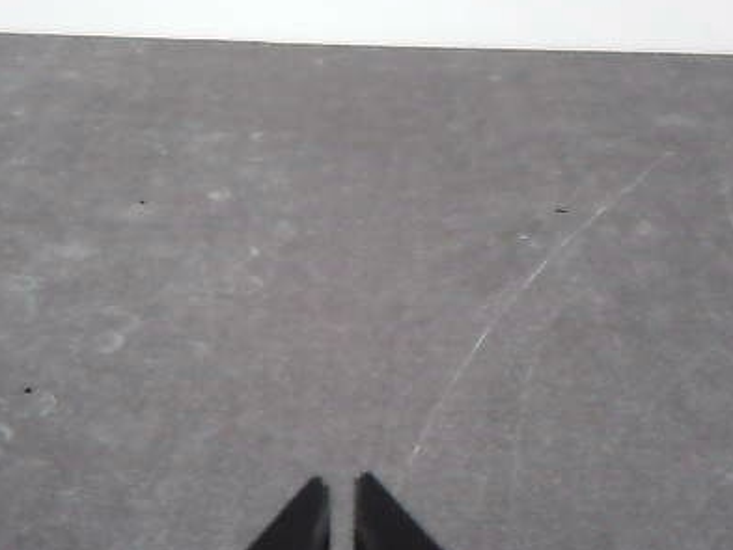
The distance between the lens and the spot at pixel (118, 349) is 338 millimeters.
In this image, the spot at pixel (321, 293) is behind the spot at pixel (547, 468) by roughly 88 millimeters.
In this image, the depth of the spot at pixel (245, 543) is roughly 259 millimeters.
The distance separating the spot at pixel (321, 293) and the spot at pixel (245, 543) is roughly 147 millimeters.
distance from the spot at pixel (655, 172) to the spot at pixel (547, 468) is roughly 282 millimeters
The spot at pixel (38, 23) and the spot at pixel (698, 123) sit about 509 millimeters from each other.
The distance from the camera to the spot at pixel (38, 23) is 677 millimeters.
